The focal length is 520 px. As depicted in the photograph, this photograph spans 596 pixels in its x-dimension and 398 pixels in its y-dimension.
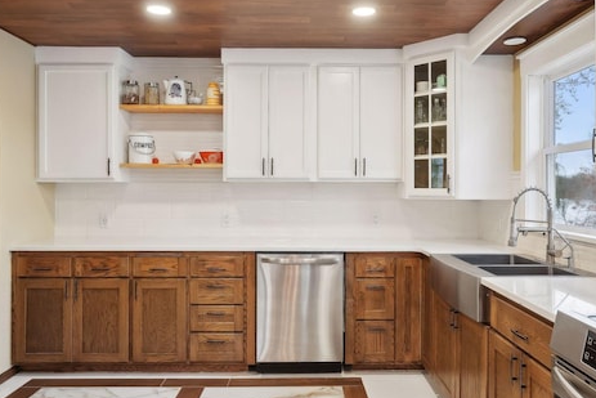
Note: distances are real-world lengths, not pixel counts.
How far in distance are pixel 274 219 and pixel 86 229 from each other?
59.6 inches

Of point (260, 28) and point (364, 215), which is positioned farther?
point (364, 215)

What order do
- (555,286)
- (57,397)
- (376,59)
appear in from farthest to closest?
(376,59) → (57,397) → (555,286)

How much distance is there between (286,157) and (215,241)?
2.68 feet

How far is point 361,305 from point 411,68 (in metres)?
1.75

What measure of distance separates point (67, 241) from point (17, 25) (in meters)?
1.52

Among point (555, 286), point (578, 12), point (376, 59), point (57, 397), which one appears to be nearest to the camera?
point (555, 286)

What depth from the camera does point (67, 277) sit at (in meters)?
3.61

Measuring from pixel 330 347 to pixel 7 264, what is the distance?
7.39ft

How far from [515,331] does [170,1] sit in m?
2.40

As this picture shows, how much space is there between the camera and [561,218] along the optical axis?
3135 millimetres

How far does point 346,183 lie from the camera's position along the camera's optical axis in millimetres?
4200

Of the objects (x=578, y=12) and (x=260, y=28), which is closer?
(x=578, y=12)

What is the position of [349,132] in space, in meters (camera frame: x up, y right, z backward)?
(0.51, 0.39, -3.91)

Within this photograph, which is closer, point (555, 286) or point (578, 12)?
point (555, 286)

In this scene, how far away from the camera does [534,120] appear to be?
3.39 meters

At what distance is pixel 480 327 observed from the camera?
7.93 ft

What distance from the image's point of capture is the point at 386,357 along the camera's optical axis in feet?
11.8

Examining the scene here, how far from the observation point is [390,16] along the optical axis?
123 inches

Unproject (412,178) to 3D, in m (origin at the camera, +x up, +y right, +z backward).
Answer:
(0.15, 0.85, -3.83)

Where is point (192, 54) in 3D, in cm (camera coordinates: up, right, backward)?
(114, -83, -409)

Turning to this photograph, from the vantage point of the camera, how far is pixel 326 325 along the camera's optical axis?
3.59 meters

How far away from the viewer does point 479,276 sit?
2.46 meters
